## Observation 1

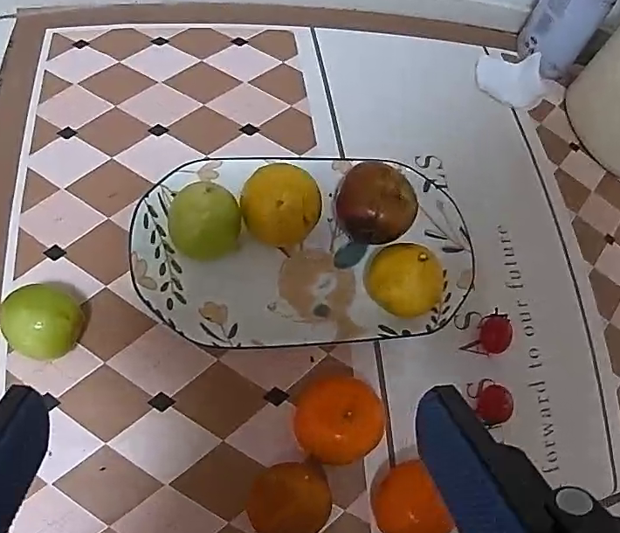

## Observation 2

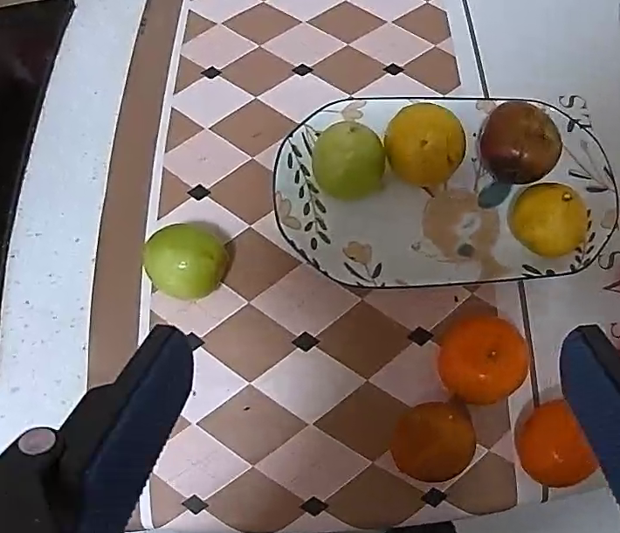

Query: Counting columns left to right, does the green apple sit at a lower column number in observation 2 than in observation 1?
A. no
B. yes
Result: A.
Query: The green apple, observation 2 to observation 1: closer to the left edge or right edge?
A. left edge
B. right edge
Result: A.
